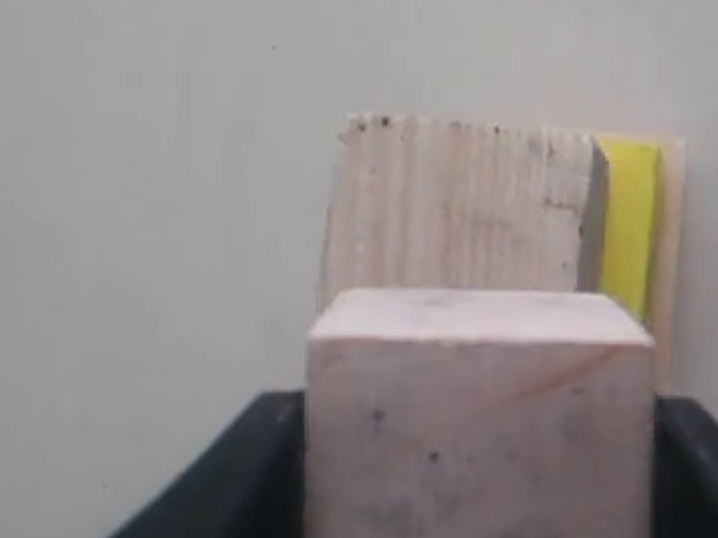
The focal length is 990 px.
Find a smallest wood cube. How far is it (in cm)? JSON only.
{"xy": [476, 420], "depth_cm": 10.8}
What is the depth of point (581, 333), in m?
0.11
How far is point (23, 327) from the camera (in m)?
0.42
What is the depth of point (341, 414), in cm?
10.9
